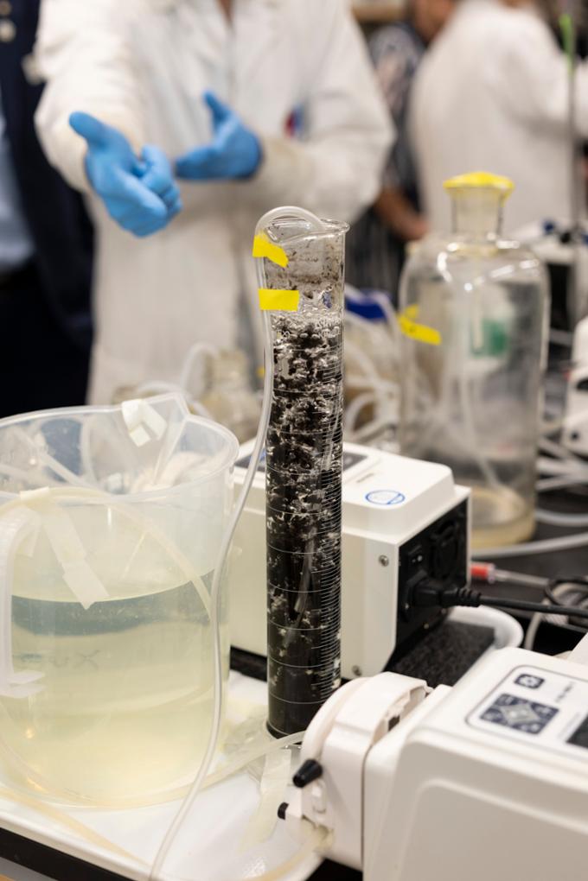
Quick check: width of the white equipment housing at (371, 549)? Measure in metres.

approximately 0.22 meters

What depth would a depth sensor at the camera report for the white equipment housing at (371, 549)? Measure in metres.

approximately 1.31 meters

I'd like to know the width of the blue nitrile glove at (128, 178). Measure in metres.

approximately 0.09 meters

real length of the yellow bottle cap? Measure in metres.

approximately 0.07 meters

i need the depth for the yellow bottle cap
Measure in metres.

approximately 1.58 meters

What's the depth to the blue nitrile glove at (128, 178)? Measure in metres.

approximately 1.68 meters

